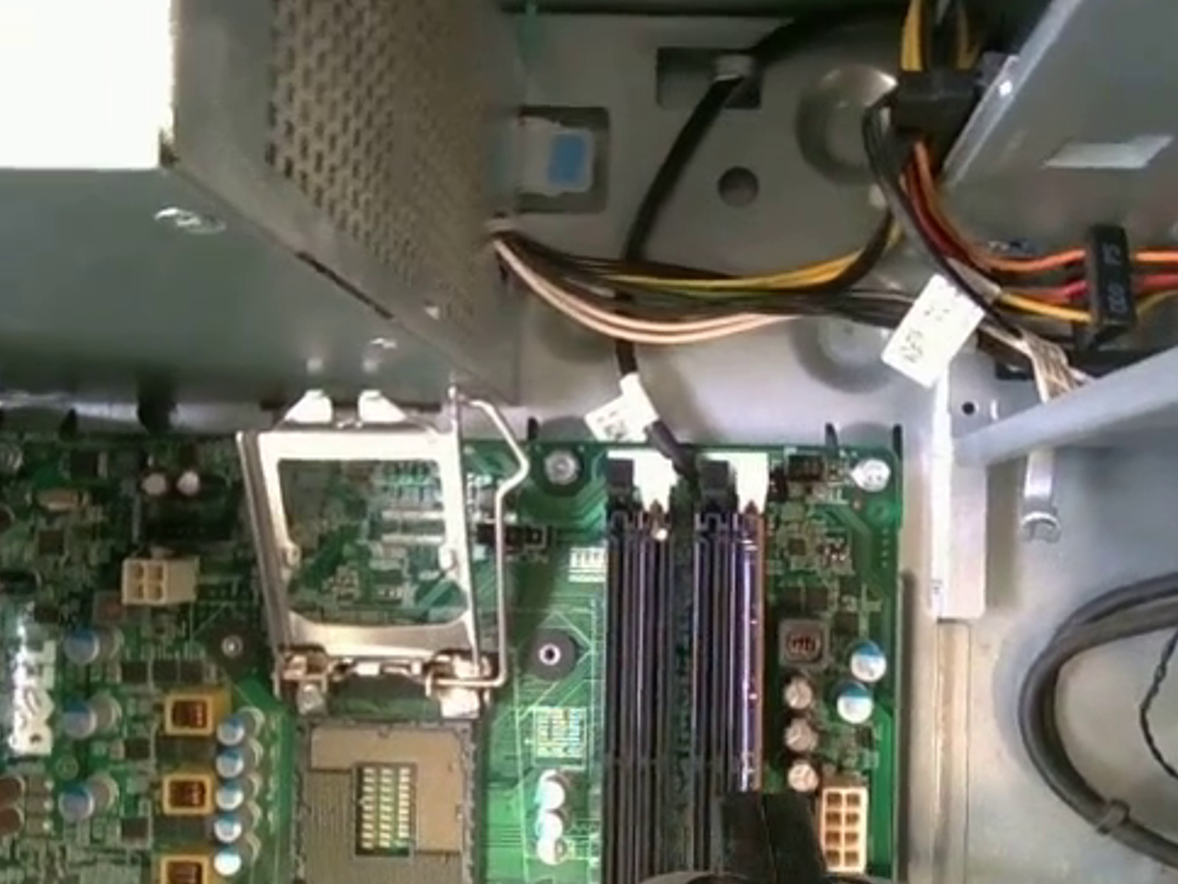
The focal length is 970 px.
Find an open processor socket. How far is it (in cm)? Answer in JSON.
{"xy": [378, 782], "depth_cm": 22.3}
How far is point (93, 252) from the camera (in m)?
0.108
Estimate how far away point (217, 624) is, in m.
0.225
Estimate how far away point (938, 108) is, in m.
0.166
